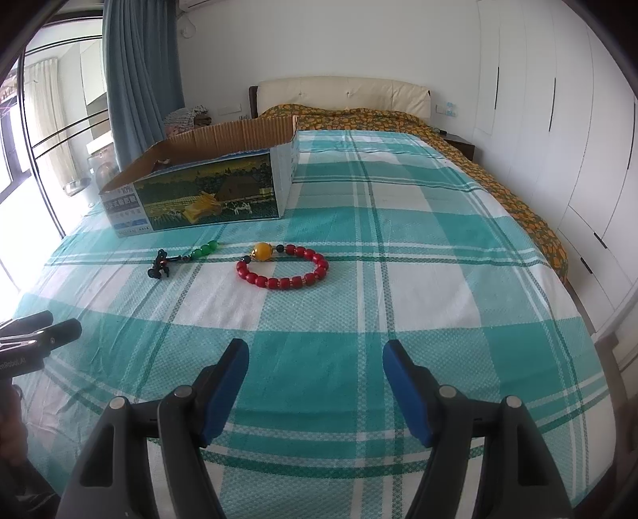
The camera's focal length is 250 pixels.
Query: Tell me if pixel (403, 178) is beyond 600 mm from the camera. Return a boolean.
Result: False
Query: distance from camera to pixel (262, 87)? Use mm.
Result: 1759 mm
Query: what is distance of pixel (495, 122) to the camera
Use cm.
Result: 152.1 cm
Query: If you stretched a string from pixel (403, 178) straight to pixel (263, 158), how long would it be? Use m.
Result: 0.233 m
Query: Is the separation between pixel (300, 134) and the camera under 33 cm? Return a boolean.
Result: False
